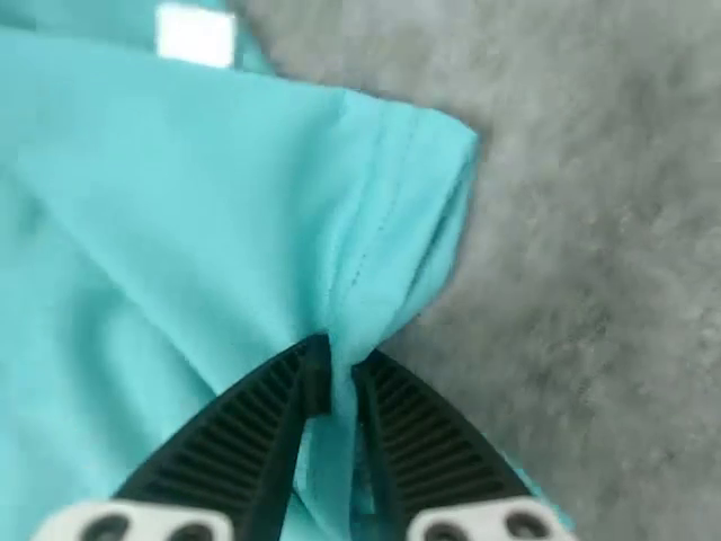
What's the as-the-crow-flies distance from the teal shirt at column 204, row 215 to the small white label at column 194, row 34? 1.5 inches
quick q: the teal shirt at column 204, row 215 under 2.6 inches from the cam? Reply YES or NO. NO
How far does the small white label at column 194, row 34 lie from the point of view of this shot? 4.3 inches
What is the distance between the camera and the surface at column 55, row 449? 4.8 inches
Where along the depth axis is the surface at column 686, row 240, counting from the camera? 5.1 inches
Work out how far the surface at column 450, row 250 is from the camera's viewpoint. 4.7 inches
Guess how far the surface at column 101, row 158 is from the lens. 4.5 inches
